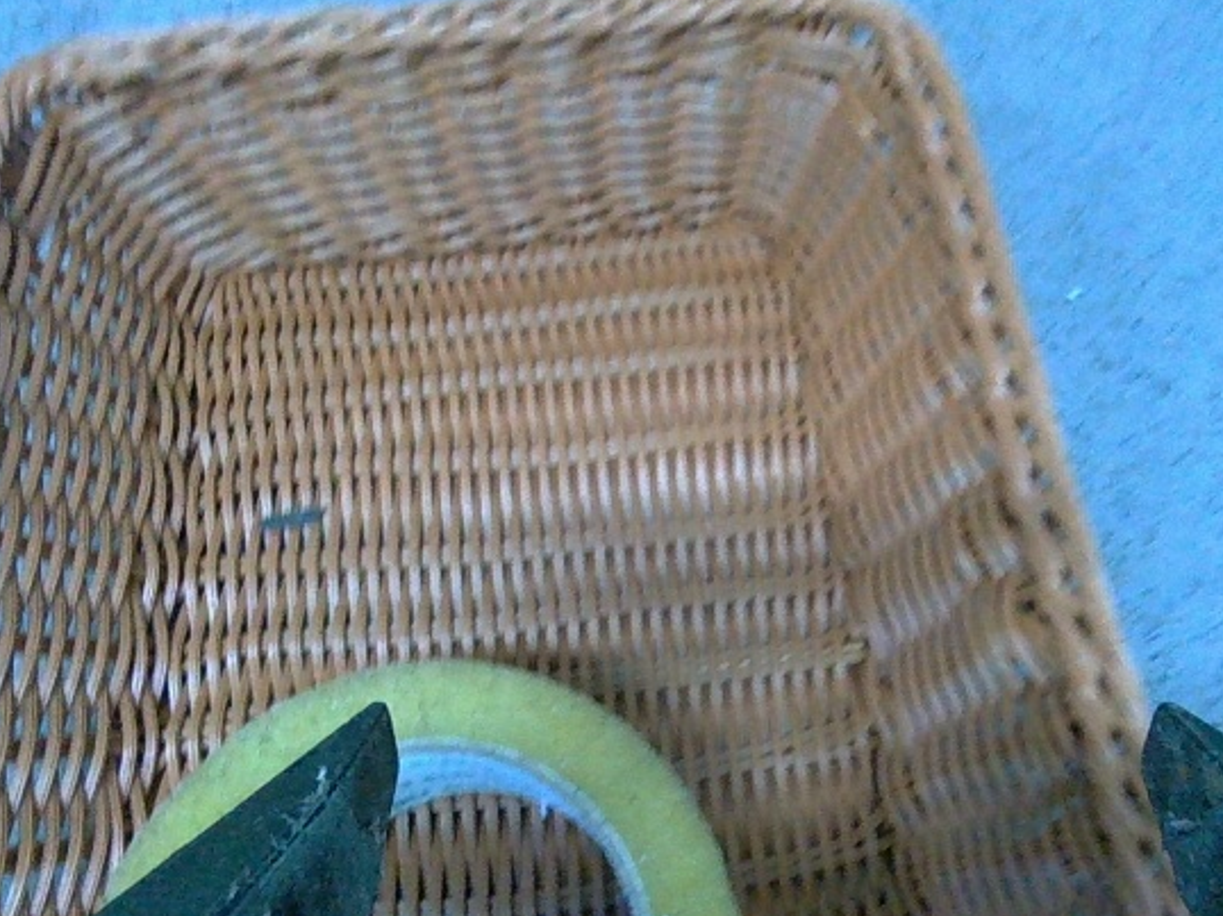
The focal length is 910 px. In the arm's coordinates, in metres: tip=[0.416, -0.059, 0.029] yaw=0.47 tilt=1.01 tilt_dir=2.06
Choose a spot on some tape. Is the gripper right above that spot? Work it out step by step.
Tape: at (478, 728)
Spot straight below the gripper: (728, 825)
Error right in the image ≈ -0.044 m
Error up in the image ≈ 0.015 m
Image right, in the arm's axes = (cos(yaw), sin(yaw)) = (cos(0.47), sin(0.47)) = (0.892, 0.453)
Image up, in the arm's axes = (-sin(yaw), cos(yaw)) = (-0.453, 0.892)
Move = error right × image right + error up × image up = -0.044 × (0.892, 0.453) + 0.015 × (-0.453, 0.892) = (-0.046, -0.007) m
Target = tip + move = (0.416, -0.059) + (-0.046, -0.007) = (0.370, -0.066) m
Distance to move = √((-0.046)² + (-0.007)²) = 0.047 m
Lined up (within 0.02 m)? 0.047 ≥ 0.02, so no
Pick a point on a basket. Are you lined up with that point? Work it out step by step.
Basket: at (573, 337)
Spot straight below the gripper: (728, 825)
Error right in the image ≈ -0.039 m
Error up in the image ≈ 0.137 m
Image right, in the arm's axes = (cos(yaw), sin(yaw)) = (cos(0.47), sin(0.47)) = (0.892, 0.453)
Image up, in the arm's axes = (-sin(yaw), cos(yaw)) = (-0.453, 0.892)
Move = error right × image right + error up × image up = -0.039 × (0.892, 0.453) + 0.137 × (-0.453, 0.892) = (-0.097, 0.105) m
Target = tip + move = (0.416, -0.059) + (-0.097, 0.105) = (0.319, 0.046) m
Distance to move = √((-0.097)² + 0.105²) = 0.143 m
Lined up (within 0.02 m)? 0.143 ≥ 0.02, so no
